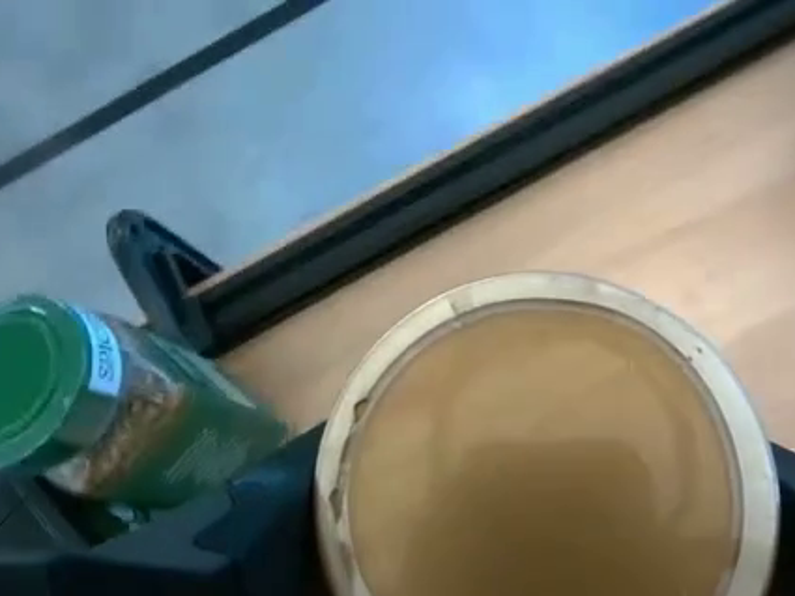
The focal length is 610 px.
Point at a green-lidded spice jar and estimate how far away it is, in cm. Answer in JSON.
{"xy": [73, 400], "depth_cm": 14.5}
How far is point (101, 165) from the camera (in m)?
1.398
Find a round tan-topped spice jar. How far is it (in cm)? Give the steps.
Pixel: (547, 482)
Endpoints: (317, 472), (773, 472)
Apparent span = 773 - 317 = 456 px
Actual span: about 5.8 cm
Depth = focal length * actual span / apparent span = 610 * 5.8 / 456 = 7.8 cm
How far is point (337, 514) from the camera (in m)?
0.079
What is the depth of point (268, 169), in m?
1.307
